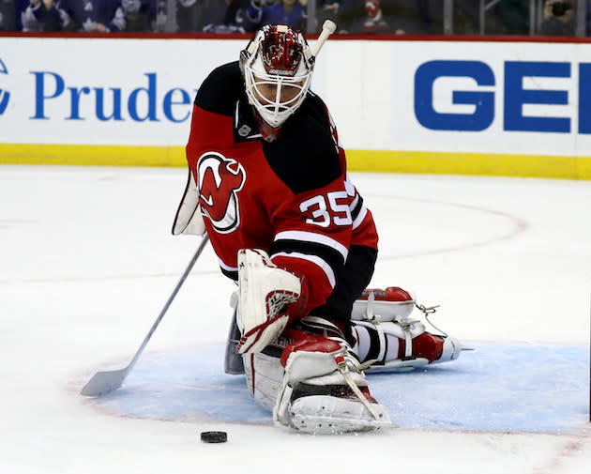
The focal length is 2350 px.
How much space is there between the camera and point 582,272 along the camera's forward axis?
26.2 ft

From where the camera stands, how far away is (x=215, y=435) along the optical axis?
4043mm

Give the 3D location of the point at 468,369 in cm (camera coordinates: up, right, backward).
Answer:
(-30, 39, -530)

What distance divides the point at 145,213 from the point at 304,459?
7.35 m

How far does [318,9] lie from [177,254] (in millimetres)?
6587

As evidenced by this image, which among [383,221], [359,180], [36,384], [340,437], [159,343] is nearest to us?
[340,437]

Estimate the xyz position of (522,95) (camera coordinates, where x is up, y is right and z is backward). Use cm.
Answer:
(87, 140, -1447)

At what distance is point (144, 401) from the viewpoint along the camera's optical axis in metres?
4.66

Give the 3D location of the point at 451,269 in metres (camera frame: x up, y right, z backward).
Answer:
(-0.11, 0.54, -8.10)

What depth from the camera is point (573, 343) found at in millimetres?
5805

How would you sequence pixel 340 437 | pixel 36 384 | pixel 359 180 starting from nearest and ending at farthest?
pixel 340 437 → pixel 36 384 → pixel 359 180

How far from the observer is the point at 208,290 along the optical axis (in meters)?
7.24

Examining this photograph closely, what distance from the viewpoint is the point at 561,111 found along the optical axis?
1436 cm

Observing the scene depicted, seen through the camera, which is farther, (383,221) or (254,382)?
(383,221)

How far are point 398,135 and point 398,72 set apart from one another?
0.40 metres

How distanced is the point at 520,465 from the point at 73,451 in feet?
2.47

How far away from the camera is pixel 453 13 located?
14.8 m

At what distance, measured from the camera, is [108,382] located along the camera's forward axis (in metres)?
4.76

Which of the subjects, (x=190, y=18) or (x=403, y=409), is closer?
(x=403, y=409)

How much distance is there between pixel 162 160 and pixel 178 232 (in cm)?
1070

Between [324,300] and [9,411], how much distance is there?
2.09 ft

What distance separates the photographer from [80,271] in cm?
787
